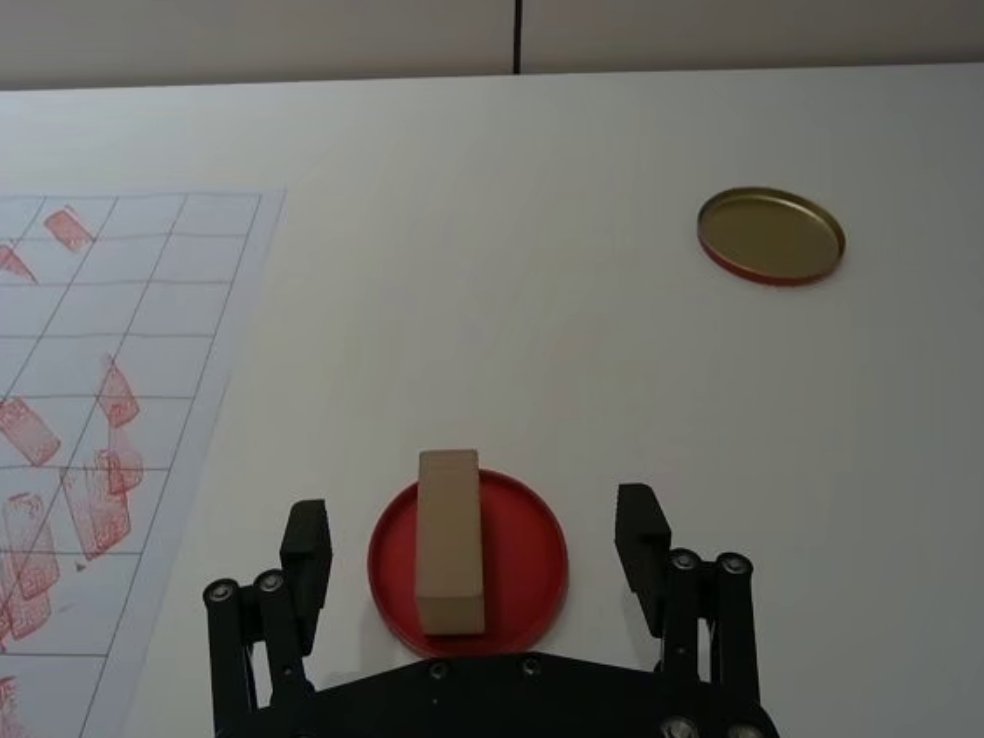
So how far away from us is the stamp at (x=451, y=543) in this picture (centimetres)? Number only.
19.5
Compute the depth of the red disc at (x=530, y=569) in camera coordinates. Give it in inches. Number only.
8.8
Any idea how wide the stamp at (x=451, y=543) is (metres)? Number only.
0.018
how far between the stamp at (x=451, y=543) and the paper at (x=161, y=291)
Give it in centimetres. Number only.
19.9
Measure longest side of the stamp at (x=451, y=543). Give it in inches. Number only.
2.1
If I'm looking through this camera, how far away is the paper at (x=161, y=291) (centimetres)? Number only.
31.8
